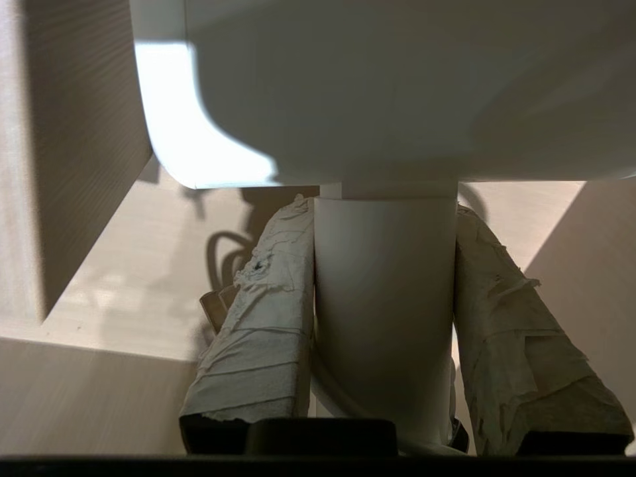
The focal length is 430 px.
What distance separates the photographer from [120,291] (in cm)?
29.2

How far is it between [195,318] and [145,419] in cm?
7.2

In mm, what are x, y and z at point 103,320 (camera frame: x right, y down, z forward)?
(-149, 57, 306)

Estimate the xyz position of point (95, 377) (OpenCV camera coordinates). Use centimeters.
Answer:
(-15.3, 9.6, 30.5)

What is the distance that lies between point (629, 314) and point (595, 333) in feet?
0.075

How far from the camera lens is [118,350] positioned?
1.055ft

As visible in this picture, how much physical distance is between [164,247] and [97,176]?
11.3 centimetres

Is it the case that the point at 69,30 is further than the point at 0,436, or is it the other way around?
the point at 0,436

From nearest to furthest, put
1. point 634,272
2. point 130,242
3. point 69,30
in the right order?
point 69,30 < point 634,272 < point 130,242

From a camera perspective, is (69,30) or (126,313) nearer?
(69,30)

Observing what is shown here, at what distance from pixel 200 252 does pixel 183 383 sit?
0.110m

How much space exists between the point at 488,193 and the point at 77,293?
273 mm

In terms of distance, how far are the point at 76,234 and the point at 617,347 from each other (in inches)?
9.48

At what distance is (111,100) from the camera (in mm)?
168

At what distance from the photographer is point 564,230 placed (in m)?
0.253

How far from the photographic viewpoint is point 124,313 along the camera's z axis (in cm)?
30.2

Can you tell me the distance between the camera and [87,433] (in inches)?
10.78

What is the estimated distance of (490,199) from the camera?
0.853 ft

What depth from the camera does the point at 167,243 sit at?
275 mm

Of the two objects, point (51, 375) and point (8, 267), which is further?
point (51, 375)

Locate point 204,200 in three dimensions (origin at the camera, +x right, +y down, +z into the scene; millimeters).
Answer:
(-68, -23, 263)

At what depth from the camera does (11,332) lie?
12.31 inches

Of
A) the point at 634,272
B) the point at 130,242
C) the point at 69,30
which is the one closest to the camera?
the point at 69,30
